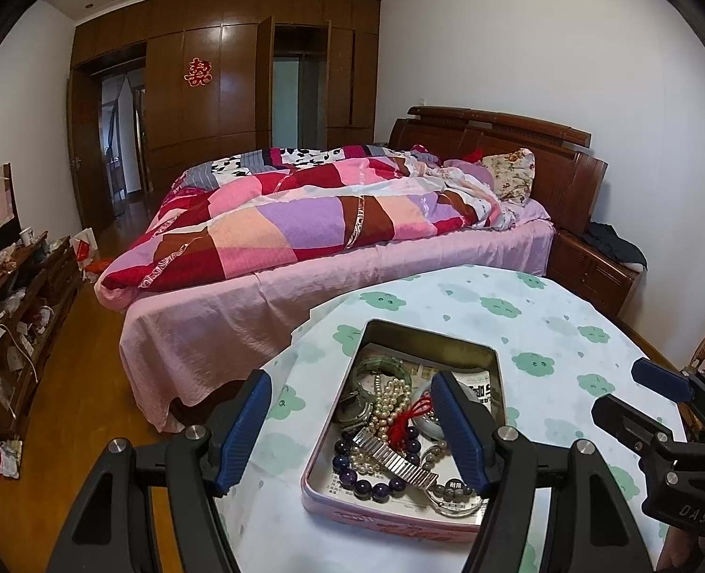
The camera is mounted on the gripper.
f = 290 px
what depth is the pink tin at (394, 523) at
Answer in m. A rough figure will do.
Estimated at 0.14 meters.

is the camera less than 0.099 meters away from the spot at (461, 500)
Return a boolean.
false

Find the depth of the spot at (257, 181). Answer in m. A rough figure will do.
It's about 1.01 meters away.

